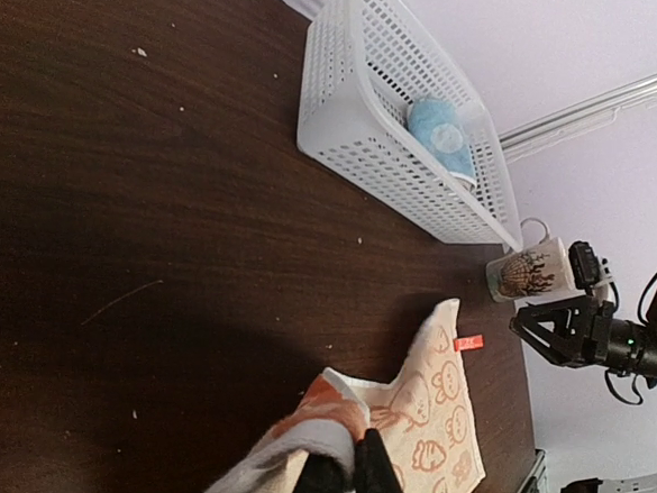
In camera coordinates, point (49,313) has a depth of 0.150 meters.
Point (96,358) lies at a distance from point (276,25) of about 0.364 meters.
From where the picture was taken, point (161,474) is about 0.165 meters away.
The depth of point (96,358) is 0.162 meters.
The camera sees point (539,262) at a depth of 0.541 meters.
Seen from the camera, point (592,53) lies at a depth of 0.521 meters.
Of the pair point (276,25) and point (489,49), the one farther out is point (489,49).
